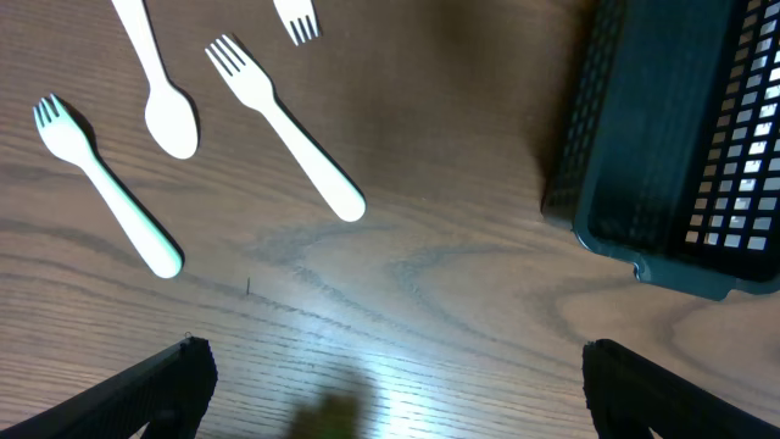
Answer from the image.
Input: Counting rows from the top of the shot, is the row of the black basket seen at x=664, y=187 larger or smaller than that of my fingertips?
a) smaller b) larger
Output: a
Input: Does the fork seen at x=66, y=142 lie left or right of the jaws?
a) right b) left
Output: b
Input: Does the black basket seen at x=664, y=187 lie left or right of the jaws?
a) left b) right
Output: b
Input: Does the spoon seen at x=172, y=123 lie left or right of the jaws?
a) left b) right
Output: a
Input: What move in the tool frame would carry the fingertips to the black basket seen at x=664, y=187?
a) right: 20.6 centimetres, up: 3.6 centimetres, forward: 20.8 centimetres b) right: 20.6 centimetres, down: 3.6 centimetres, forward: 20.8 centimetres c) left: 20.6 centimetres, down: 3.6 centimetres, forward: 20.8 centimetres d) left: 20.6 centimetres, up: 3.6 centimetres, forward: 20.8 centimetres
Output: b
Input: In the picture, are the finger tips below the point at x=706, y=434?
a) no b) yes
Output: a
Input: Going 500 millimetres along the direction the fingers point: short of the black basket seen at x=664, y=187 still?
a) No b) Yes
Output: a
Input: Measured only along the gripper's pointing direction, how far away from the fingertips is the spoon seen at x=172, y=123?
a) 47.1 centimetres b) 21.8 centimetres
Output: b
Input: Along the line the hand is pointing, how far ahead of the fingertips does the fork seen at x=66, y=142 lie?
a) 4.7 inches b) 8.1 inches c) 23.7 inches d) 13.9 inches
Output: b
